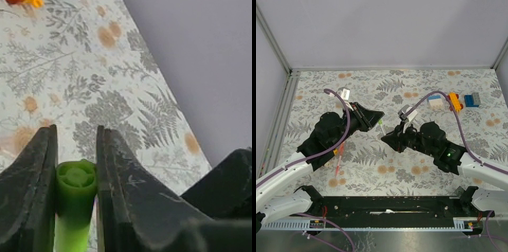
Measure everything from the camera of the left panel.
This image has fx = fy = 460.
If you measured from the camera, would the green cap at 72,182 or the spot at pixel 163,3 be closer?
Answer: green cap at 72,182
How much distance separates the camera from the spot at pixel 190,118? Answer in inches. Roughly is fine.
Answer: 34
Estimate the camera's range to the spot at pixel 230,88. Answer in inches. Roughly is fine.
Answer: 32
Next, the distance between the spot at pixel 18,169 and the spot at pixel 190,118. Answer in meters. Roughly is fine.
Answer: 0.77
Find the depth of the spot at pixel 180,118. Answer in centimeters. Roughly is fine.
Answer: 82
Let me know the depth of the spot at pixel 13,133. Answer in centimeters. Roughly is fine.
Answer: 51
